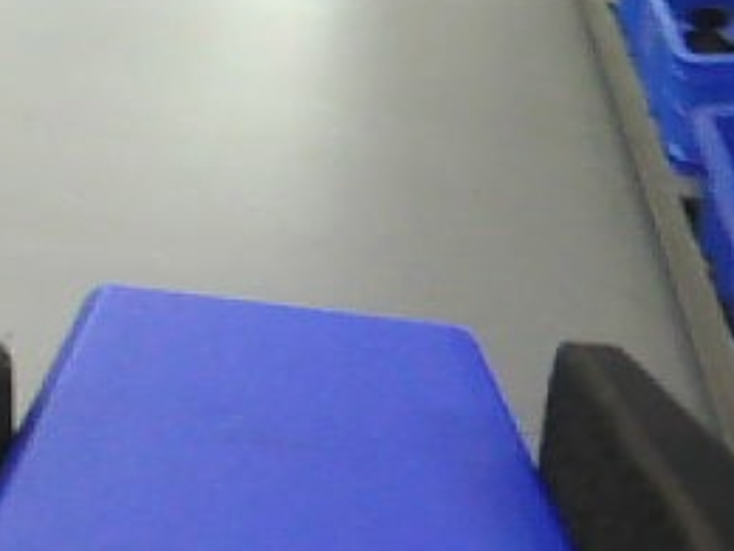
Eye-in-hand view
Q1. In terms of distance to the camera, which is greater: the spot at pixel (x=247, y=453) or the spot at pixel (x=66, y=60)? Use a full sentence.
A1. Of the two, the spot at pixel (x=247, y=453) and the spot at pixel (x=66, y=60), the farther is the spot at pixel (x=66, y=60).

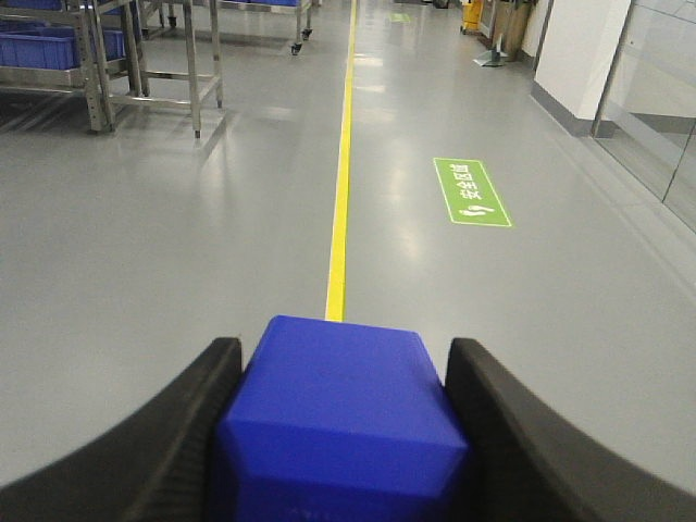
Q2. In terms of distance to the camera, which is greater: the spot at pixel (x=332, y=262) or the spot at pixel (x=166, y=176)? Use a full sentence.
A2. Of the two, the spot at pixel (x=332, y=262) and the spot at pixel (x=166, y=176), the farther is the spot at pixel (x=166, y=176).

